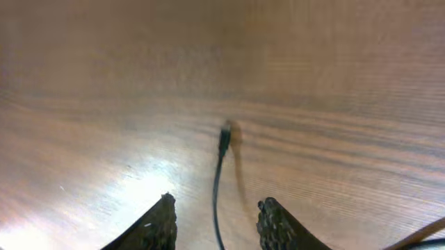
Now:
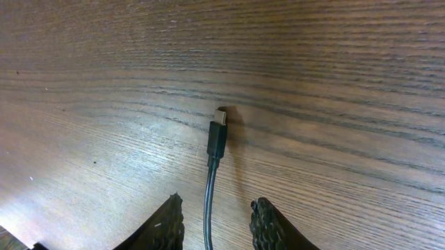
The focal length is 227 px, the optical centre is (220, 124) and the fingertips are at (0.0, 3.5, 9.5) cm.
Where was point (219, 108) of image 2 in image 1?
[227, 122]
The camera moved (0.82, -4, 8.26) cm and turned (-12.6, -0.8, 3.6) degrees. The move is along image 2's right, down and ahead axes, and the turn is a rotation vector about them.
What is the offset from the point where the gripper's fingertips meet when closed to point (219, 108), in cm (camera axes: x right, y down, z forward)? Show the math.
Match in image 1: (227, 122)
Lens distortion: small
With the camera's turn undone = (227, 122) rotated by (12.6, 0.8, -3.6) degrees = (229, 71)
Parallax in y = 71 - 108 = -37 px
Pixels from centre = 71 - 124 = -53 px
Depth = (focal length * move down - pixels from centre * move ahead) / parallax = (227 * (-4) - (-53) * 8.26) / (-37) = (-908 - (-437.78)) / (-37) = -470.22 / (-37) = 12.7 cm
Right of the camera = (x - centre x) * depth / focal length = (219 - 220) * 12.7 / 227 = -0.1 cm
Down from the camera = (y - centre y) * depth / focal length = (108 - 124) * 12.7 / 227 = -0.9 cm
Offset = (right, down, depth) - fingertips = (-0.1, -0.9, 12.7) - (0.0, 3.5, 9.5) = (-0.1, -4.4, 3.2) cm
Between the fingers? no
